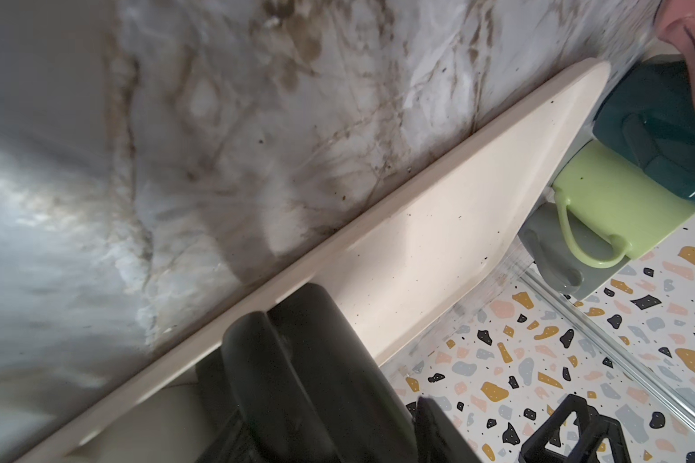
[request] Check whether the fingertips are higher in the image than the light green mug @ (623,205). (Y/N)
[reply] N
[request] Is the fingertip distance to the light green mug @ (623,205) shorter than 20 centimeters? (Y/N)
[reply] N
